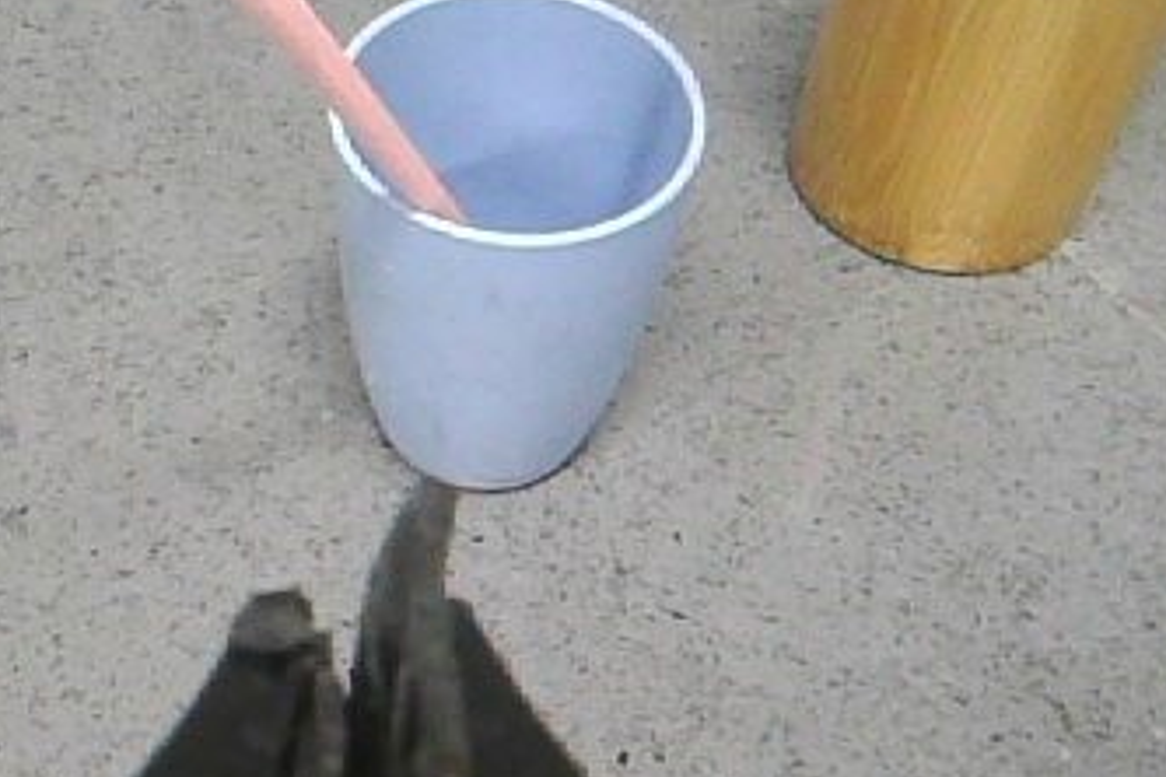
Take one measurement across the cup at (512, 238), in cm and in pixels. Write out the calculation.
Actual size ≈ 7.0 cm
Opposite edges: (342, 190), (662, 281)
Apparent size = sqrt((662 - 342)^2 + (281 - 190)^2) = 333 px
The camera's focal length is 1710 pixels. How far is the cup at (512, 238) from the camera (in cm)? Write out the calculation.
Distance from the camera = focal length * actual size / apparent size = 1710 * 7.0 / 333 = 35.9 cm
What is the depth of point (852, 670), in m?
0.391
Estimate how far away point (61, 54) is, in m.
0.522
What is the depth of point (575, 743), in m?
0.377
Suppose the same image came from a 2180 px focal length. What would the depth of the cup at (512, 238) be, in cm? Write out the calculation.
Distance from the camera = focal length * actual size / apparent size = 2180 * 7.0 / 333 = 45.8 cm
